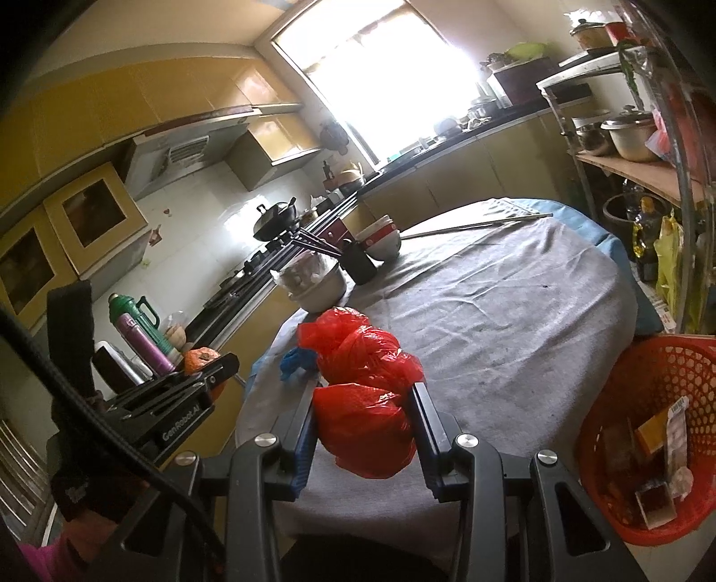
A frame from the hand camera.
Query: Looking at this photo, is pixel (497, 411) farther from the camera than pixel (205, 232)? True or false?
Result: false
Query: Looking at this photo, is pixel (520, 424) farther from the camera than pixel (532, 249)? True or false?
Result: false
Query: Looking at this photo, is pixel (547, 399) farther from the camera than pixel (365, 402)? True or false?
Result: true
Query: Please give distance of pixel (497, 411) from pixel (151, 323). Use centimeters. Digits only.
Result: 99.5
